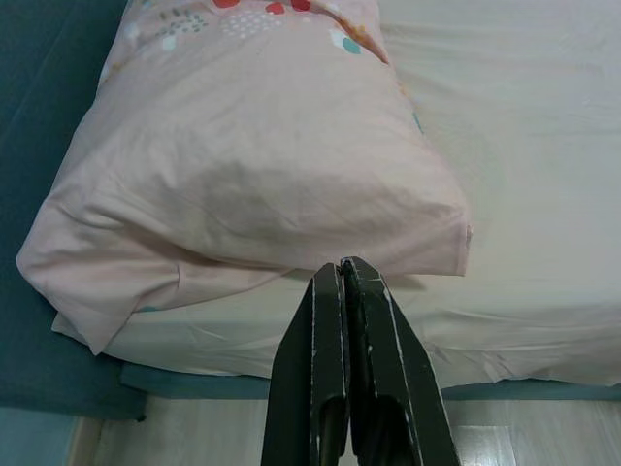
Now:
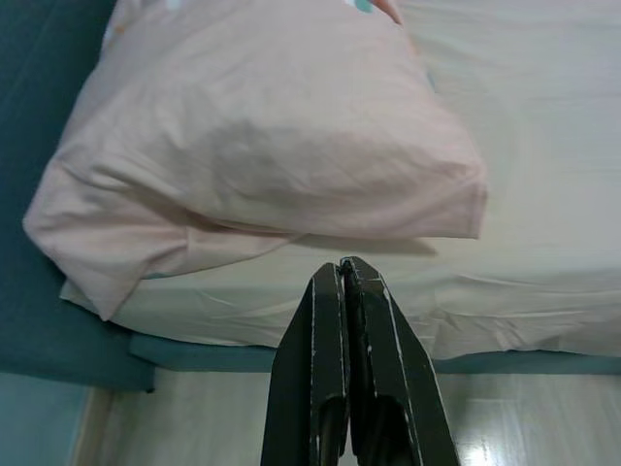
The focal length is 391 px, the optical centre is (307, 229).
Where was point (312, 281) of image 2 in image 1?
on the gripper
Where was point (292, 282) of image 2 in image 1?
[283, 315]
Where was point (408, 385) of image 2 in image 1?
on the gripper
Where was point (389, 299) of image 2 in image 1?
on the gripper
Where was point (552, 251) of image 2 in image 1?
[538, 286]
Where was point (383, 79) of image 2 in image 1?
[371, 121]
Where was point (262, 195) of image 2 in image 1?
[252, 233]
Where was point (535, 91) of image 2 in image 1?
[519, 127]
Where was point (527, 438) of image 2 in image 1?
out of view
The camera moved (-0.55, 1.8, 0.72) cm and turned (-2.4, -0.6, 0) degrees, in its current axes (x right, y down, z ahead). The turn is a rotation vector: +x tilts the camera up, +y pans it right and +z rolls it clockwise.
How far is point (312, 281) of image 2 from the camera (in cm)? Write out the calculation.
Match in image 1: it moves with the camera, so can't triangulate
Depth ≈ 9.0 cm
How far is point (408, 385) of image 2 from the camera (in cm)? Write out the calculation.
Match in image 1: it moves with the camera, so can't triangulate
Depth ≈ 6.6 cm
